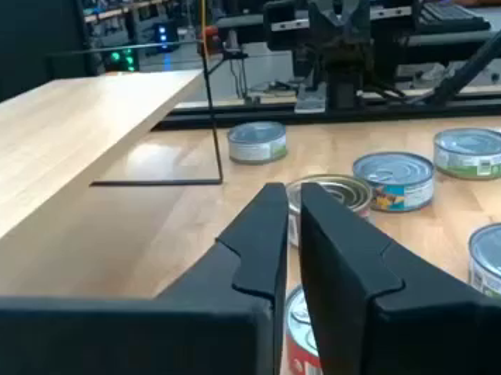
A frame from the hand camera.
the red-sided tin at column 307, row 357 sideways correction (cm) = 2.8 to the right
the silver-lidded tin at column 398, row 173 distance (gripper tips) (cm) = 39.8
forward gripper travel left to the red-sided tin at column 307, row 357 (cm) = 11.4
